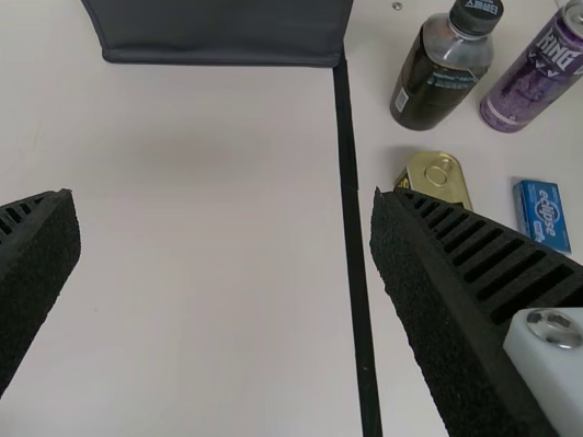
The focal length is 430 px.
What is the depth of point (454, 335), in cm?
7.0
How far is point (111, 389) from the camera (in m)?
0.387
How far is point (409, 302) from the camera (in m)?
0.089
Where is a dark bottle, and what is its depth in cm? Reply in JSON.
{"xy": [441, 70], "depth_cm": 40.5}
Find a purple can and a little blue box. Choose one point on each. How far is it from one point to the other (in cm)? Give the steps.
Purple can: at (546, 64), depth ≈ 40.4 cm
Little blue box: at (544, 216), depth ≈ 44.2 cm
Offset in the image plane ≈ 15.0 cm
Depth offset = 44.2 − 40.4 = 3.8 cm
Straight-line distance = √(offset in the image plane² + depth offset²) = √(15.0² + 3.8²) = 15.5 cm
